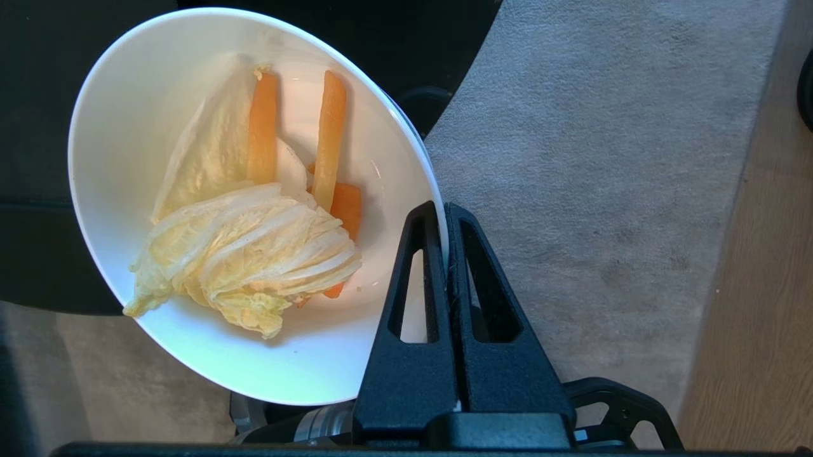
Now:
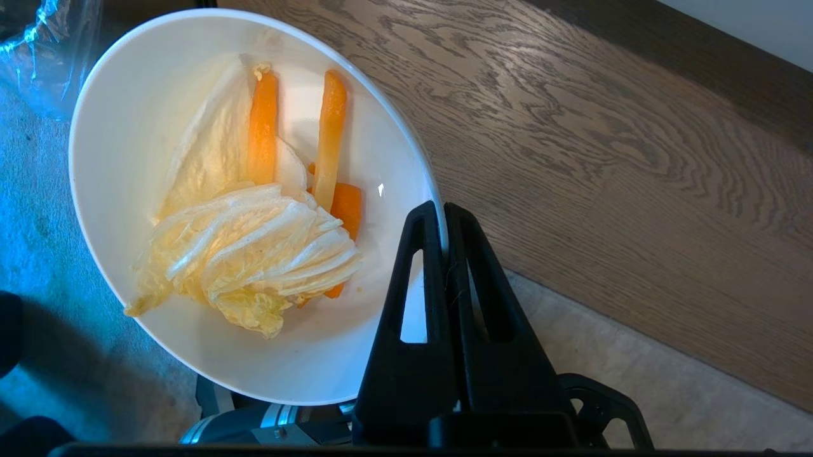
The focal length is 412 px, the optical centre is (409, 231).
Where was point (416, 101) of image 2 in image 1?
[591, 94]
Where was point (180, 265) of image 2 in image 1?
moved
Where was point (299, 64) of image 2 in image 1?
moved
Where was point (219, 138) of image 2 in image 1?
moved
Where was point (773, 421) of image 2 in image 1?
out of view
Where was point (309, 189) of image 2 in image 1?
moved
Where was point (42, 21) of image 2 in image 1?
out of view
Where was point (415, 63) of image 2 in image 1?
[604, 53]
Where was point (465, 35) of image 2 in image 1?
[669, 36]
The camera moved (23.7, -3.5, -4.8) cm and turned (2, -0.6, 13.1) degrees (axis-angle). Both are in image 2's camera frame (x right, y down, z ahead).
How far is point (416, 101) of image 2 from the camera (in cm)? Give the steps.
In image 1: (591, 94)
Lens distortion: small
With the camera's turn undone = (591, 94) rotated by (-2, 0.6, -13.1) degrees = (560, 71)
Disparity in x = 560 - 416 = 144 px
Pixels from centre = 560 - 409 = 151 px
Depth = (focal length * move right - pixels from centre * move ahead) / disparity = (412 * 23.7 - 151 * (-4.8)) / 144 = (9764.4 - (-724.8)) / 144 = 10489.2 / 144 = 72.8 cm
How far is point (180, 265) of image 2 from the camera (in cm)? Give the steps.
In image 1: it moved, so can't triangulate
Depth ≈ 13.8 cm
